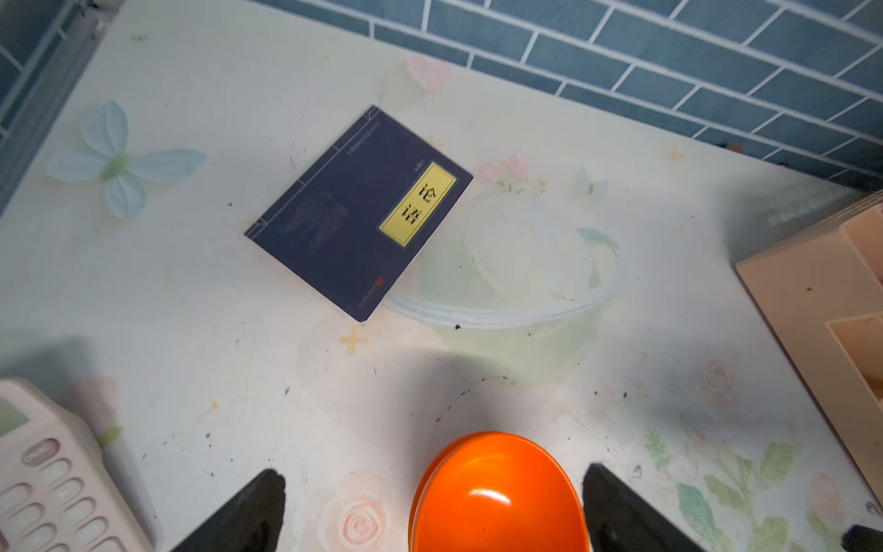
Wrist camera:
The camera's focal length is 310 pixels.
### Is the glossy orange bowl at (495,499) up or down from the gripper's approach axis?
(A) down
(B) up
(A)

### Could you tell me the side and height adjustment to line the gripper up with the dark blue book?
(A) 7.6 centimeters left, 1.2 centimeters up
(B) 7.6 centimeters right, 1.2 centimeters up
(A)

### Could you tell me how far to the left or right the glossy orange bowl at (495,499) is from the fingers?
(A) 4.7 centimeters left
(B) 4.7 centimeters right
(B)

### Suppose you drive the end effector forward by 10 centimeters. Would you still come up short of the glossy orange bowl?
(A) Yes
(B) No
(B)

